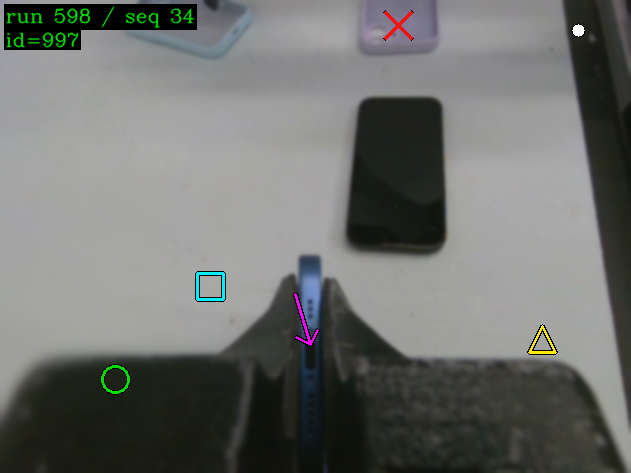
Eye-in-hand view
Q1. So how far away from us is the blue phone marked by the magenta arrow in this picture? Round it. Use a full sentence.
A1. The camera depth at the blue phone marked by the magenta arrow is 11 centimeters.

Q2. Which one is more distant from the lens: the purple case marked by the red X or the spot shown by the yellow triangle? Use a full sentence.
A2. As for the purple case marked by the red X and the spot shown by the yellow triangle, the farther away is the purple case marked by the red X.

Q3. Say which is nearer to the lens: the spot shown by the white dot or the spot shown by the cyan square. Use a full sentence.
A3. Comparing the spot shown by the white dot with the spot shown by the cyan square, the nearer to the camera is the spot shown by the cyan square.

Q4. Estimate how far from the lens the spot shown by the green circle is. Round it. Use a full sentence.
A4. The spot shown by the green circle has a depth from the camera of 3 centimeters.

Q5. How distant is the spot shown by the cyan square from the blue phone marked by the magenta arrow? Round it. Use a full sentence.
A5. From the blue phone marked by the magenta arrow to the spot shown by the cyan square it is 19 centimeters.

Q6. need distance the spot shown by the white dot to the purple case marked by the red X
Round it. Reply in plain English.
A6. Straight-line distance, the spot shown by the white dot to the purple case marked by the red X: 17 centimeters.

